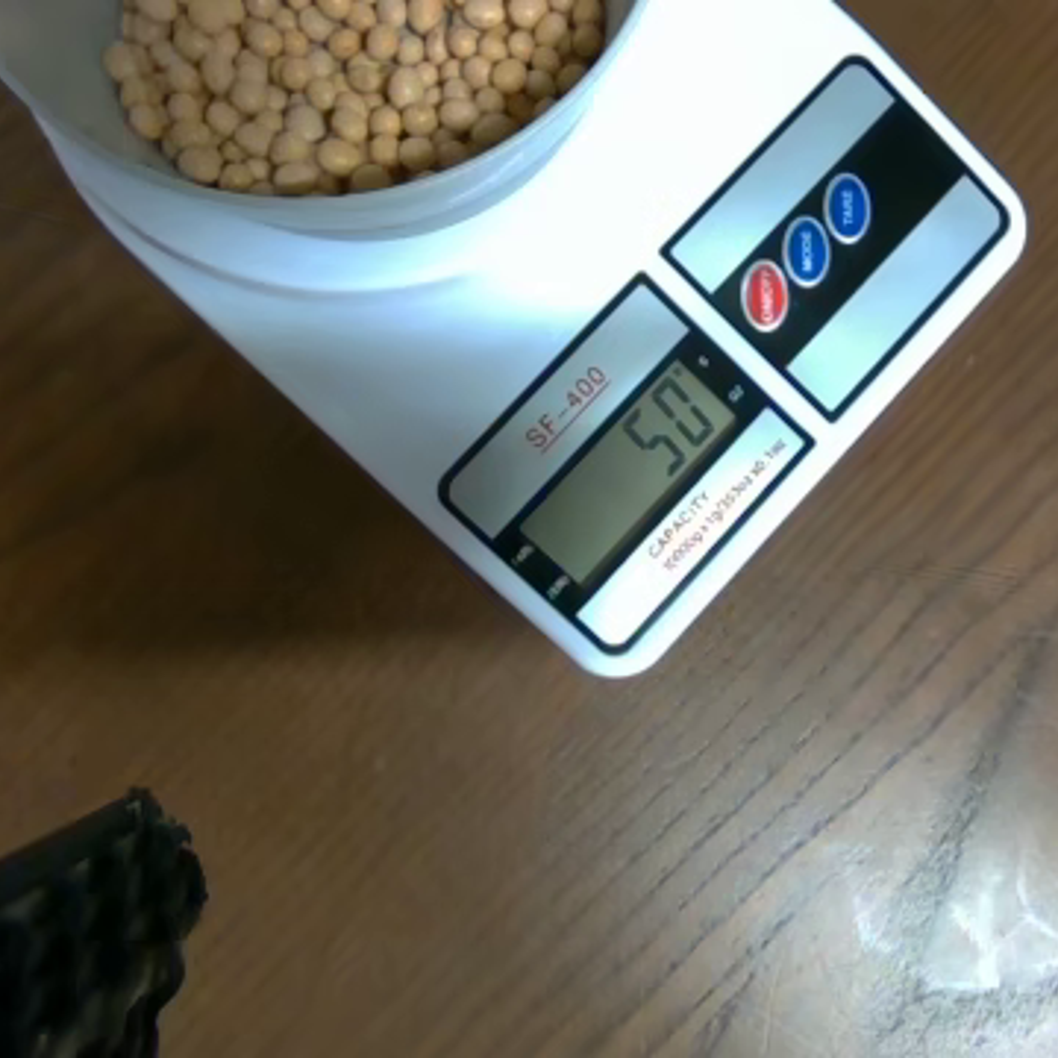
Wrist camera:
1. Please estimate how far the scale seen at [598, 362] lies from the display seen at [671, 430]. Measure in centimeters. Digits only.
2.2
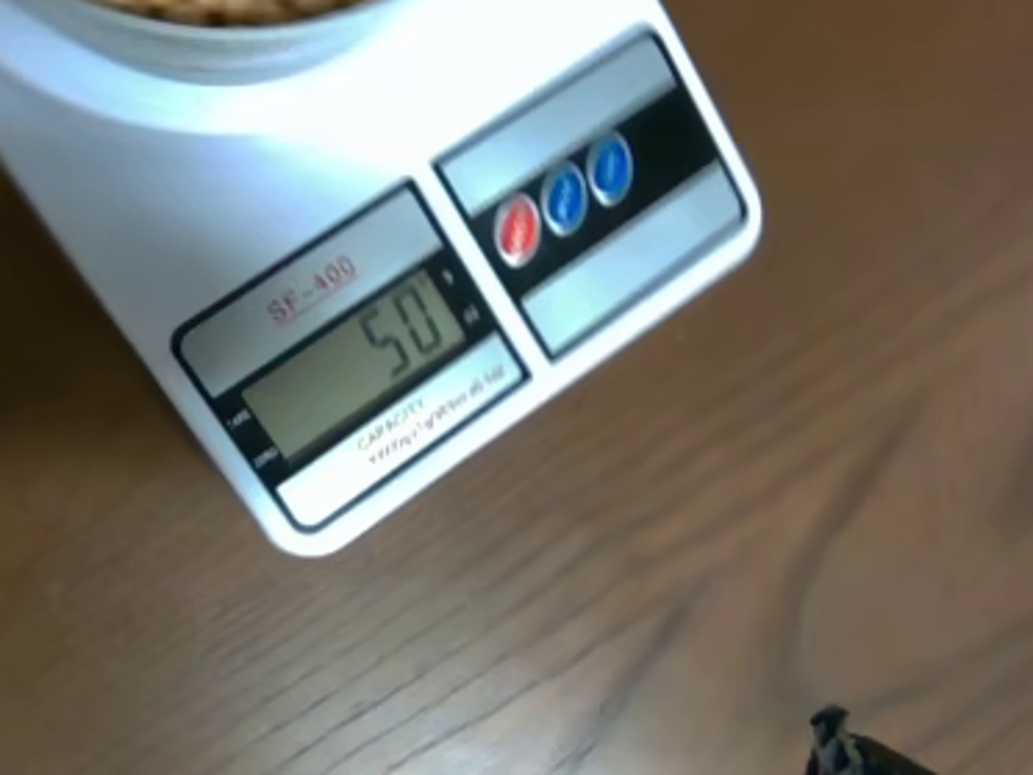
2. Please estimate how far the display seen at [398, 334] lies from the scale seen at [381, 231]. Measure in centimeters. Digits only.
2.4
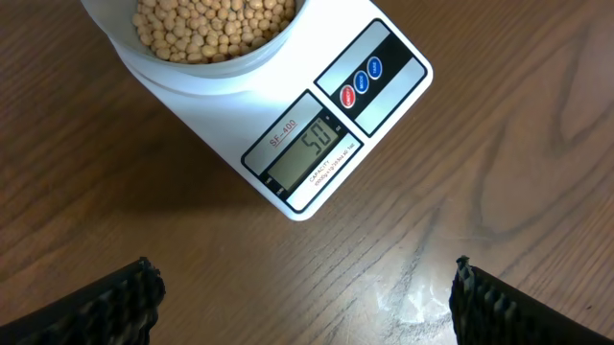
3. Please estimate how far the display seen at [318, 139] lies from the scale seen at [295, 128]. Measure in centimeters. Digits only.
1.8
